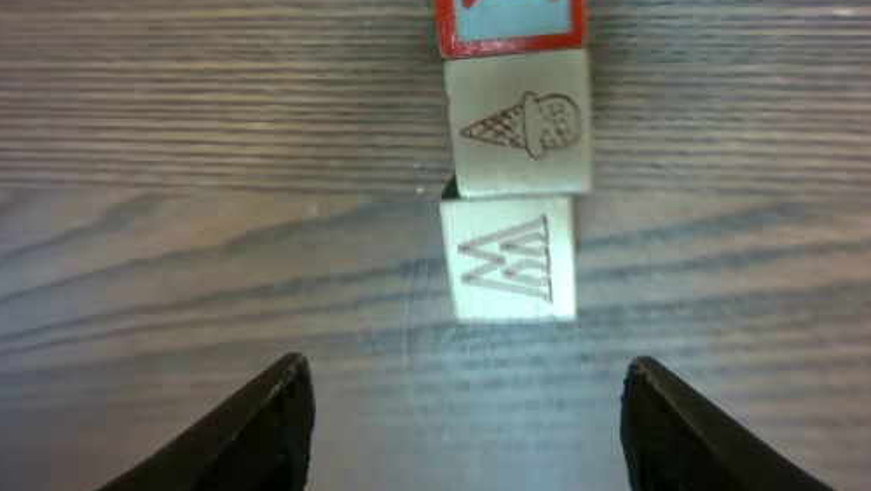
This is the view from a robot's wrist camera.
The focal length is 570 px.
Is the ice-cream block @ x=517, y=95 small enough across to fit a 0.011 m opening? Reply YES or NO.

NO

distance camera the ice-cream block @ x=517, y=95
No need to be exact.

around 0.12 m

